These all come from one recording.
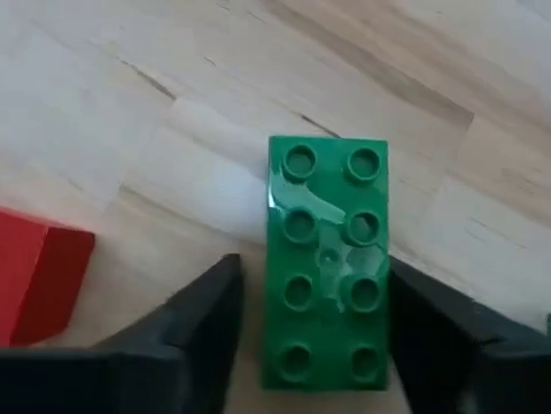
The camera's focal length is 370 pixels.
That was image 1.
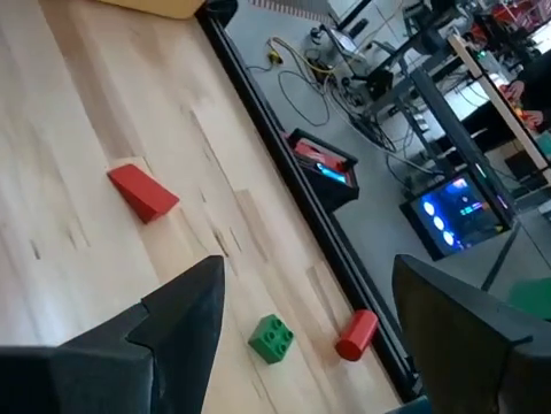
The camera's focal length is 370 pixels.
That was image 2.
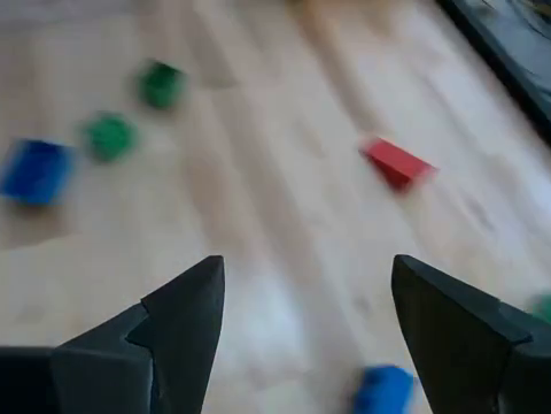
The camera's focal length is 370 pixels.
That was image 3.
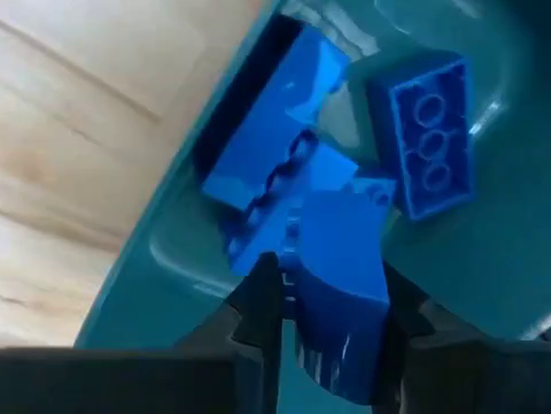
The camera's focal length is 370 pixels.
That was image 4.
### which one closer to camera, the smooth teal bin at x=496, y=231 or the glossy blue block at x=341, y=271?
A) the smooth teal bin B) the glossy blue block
B

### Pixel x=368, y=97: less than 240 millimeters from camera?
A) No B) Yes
B

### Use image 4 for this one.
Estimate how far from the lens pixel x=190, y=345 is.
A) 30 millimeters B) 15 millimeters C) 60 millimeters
C

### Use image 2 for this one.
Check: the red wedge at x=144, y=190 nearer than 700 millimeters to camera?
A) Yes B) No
A

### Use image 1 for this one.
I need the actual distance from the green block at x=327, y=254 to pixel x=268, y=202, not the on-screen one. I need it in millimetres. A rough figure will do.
18 millimeters

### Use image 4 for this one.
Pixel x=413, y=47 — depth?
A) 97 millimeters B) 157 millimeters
B

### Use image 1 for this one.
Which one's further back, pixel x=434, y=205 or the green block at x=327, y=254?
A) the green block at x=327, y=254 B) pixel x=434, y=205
B

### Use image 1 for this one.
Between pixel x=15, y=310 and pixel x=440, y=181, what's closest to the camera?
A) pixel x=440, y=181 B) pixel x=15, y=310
B

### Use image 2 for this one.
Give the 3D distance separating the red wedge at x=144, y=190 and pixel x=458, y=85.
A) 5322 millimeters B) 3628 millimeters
B

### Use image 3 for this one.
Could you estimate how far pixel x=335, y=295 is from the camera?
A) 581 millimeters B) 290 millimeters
B

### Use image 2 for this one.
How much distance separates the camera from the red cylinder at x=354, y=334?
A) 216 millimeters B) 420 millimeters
B

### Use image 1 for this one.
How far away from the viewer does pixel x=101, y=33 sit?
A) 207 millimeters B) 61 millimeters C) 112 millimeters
C

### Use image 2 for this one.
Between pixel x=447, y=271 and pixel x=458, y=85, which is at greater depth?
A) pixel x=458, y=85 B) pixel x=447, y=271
A

